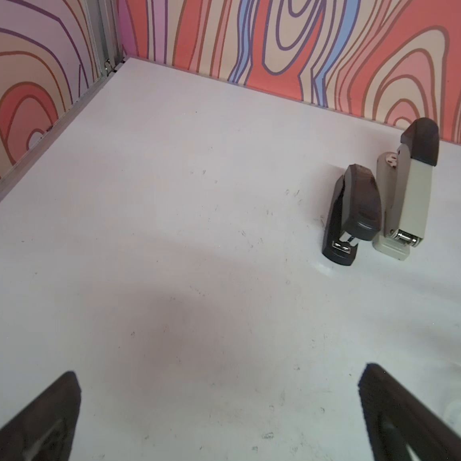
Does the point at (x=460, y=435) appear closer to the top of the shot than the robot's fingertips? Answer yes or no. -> no
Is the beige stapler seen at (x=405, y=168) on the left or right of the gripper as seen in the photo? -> right
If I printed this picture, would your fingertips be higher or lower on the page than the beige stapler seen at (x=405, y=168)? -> lower
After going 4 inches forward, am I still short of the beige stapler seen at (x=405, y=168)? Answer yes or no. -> yes
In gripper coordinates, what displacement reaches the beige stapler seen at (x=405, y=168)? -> right: 8.0 inches, then up: 0.8 inches, then forward: 8.4 inches
